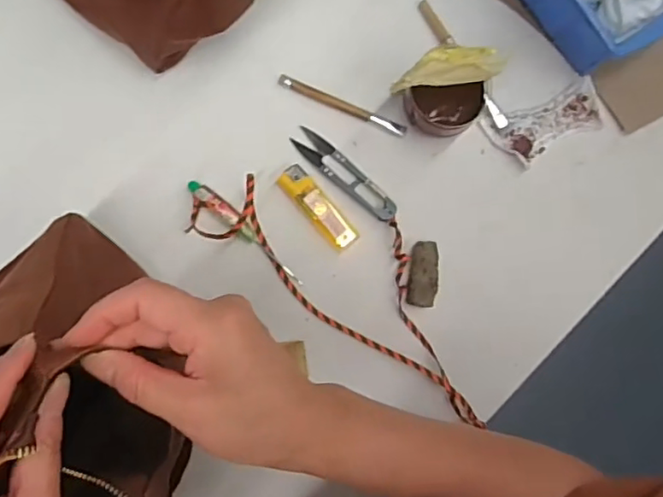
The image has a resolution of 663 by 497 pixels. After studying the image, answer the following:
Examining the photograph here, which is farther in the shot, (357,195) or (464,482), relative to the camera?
(357,195)

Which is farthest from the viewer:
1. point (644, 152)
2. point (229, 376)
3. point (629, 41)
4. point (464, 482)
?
point (644, 152)

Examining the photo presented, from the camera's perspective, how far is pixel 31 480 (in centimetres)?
25.9

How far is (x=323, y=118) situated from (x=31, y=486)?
1.094ft

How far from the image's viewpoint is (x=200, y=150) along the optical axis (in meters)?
0.481

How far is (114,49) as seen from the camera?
47.1cm

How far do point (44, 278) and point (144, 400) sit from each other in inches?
4.47

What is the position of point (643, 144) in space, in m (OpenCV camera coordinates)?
(0.264, -0.088, 0.501)

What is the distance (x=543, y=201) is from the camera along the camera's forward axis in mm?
496

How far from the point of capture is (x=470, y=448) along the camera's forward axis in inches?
12.56

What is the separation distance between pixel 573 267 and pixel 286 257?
0.241m

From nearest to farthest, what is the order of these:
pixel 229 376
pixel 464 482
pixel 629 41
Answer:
pixel 229 376 → pixel 464 482 → pixel 629 41

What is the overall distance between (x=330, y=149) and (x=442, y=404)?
22.3 centimetres

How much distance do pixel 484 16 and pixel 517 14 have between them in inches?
1.07

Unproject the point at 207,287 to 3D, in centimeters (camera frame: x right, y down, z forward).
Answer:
(-9.7, 3.0, 46.1)

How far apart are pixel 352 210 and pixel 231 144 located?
0.368 feet

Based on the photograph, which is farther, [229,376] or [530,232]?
[530,232]

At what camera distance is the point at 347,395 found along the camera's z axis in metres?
0.324

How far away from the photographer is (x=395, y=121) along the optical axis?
0.486 meters

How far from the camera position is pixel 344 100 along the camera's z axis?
0.488 meters

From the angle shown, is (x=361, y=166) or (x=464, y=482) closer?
(x=464, y=482)

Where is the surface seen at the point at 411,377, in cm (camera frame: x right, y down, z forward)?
(6.3, 10.3, 47.0)

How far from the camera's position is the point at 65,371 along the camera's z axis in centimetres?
28.0
